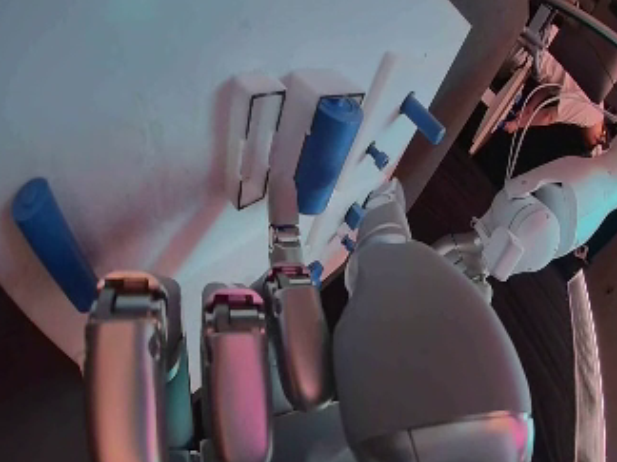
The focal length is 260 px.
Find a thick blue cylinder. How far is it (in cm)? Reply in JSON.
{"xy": [336, 124], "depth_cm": 11.9}
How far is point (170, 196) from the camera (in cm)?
10.4
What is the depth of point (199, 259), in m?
0.15
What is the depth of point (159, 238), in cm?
11.3
